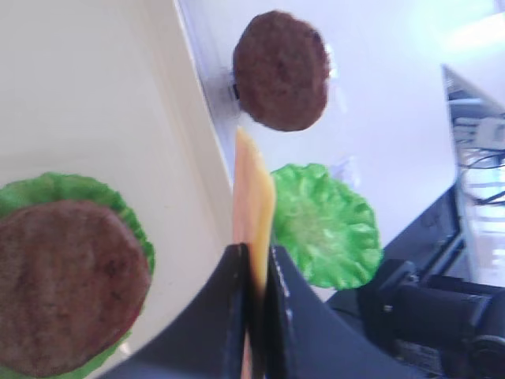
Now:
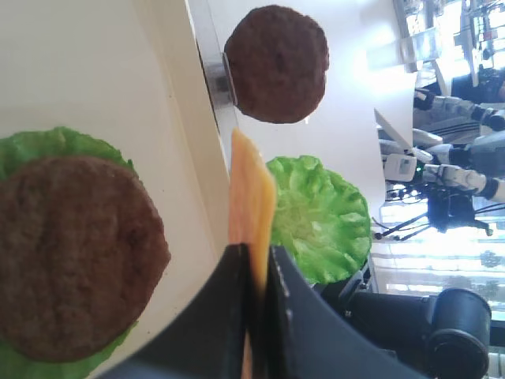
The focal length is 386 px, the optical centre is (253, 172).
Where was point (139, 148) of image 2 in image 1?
[139, 169]
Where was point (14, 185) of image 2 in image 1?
out of view
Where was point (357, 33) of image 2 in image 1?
out of view
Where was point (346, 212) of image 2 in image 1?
[355, 222]
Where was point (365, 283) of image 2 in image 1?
[415, 274]
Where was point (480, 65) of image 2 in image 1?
out of view
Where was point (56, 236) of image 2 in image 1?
[33, 275]
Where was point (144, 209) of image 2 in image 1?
[120, 242]
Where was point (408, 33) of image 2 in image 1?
out of view
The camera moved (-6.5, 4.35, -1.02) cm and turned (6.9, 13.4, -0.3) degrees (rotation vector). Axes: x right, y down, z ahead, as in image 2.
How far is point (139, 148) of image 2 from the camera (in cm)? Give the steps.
Same point in image 1: (139, 169)
Lens distortion: small
With the camera's turn undone = (139, 169) rotated by (-6.9, -13.4, 0.3) degrees = (30, 217)
Disparity in x = 30 - 139 = -109 px
Pixels from centre = 30 - 253 = -223 px
Depth = (focal length * move right - pixels from centre * move ahead) / disparity = (386 * (-6.5) - (-223) * (-1.02)) / (-109) = (-2509 - 227.46) / (-109) = -2736.46 / (-109) = 25.1 cm
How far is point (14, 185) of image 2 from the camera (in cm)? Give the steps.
Same point in image 1: out of view, so can't triangulate
Depth ≈ 15.1 cm
